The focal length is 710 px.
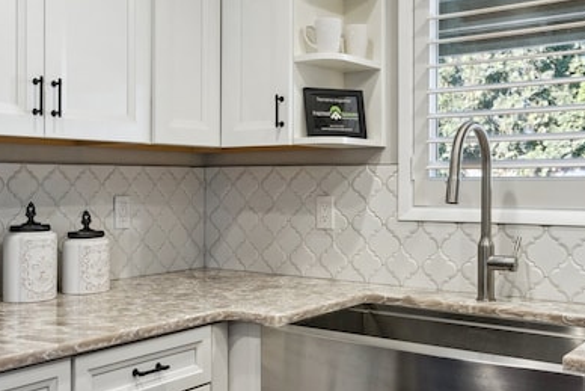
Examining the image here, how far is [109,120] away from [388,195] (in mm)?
1014

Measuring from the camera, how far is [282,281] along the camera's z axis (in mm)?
2579

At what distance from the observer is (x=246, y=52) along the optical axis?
2430 millimetres

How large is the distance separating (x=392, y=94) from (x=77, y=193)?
45.9 inches

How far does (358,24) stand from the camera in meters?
2.53

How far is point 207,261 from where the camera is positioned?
2.96 meters

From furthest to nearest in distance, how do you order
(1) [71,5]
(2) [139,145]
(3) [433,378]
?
1. (2) [139,145]
2. (1) [71,5]
3. (3) [433,378]

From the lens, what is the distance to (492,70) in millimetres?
2334

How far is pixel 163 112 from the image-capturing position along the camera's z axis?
229cm

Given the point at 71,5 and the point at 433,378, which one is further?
the point at 71,5

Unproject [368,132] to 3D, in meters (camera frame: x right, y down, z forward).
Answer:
(0.27, -0.23, 2.56)

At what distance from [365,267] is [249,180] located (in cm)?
61

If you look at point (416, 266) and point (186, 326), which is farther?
point (416, 266)

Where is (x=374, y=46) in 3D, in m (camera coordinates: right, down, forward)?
(0.29, -0.53, 2.55)

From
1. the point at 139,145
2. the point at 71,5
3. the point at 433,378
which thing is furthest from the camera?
the point at 139,145

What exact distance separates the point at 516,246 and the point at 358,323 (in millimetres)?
555

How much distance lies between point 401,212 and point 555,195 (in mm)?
503

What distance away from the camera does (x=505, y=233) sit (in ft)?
7.54

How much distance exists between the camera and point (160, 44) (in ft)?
7.49

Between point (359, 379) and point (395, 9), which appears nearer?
point (359, 379)

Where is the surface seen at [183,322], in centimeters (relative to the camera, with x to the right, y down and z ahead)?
(-29, 33, 185)

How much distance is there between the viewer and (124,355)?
169cm

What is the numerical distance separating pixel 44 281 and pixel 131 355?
0.53m
